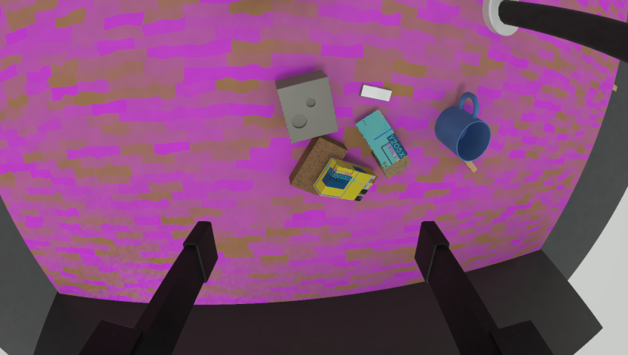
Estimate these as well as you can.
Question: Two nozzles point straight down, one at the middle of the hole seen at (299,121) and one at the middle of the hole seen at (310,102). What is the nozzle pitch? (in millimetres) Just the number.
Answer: 31

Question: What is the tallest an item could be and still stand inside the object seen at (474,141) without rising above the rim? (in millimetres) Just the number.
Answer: 65

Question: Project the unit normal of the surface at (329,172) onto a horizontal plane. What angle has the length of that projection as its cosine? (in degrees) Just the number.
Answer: 20

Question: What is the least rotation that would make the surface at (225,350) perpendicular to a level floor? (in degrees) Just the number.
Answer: 0

